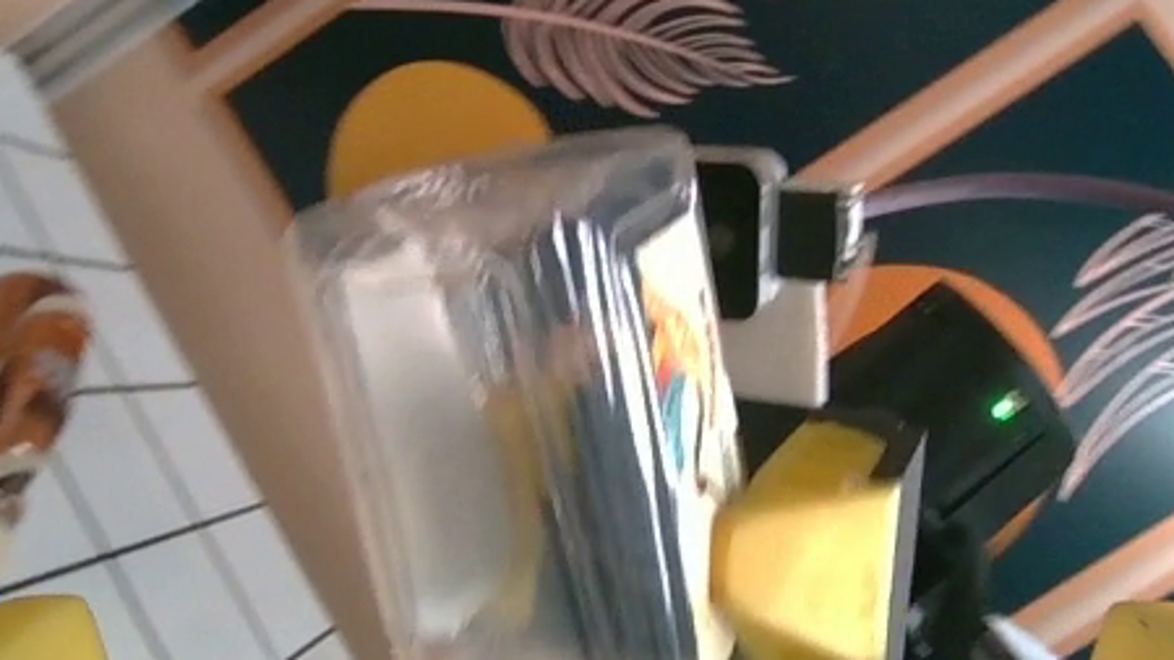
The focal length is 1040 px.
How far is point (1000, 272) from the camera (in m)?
0.745
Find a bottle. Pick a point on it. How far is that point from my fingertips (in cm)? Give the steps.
Where the fingertips would meet: at (597, 650), depth ≈ 9.4 cm
Bottle: at (510, 306), depth ≈ 15.2 cm
Forward = object depth − fingertip depth = 15.2 − 9.4 = 5.8 cm
Right of the fingertips ≈ -1.2 cm
Down from the fingertips ≈ -2.9 cm
Total distance = √(forward² + right² + down²) = √(5.8² + (-1.2)² + (-2.9)²) = 6.6 cm
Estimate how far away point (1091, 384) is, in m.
0.732
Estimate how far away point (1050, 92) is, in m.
0.746
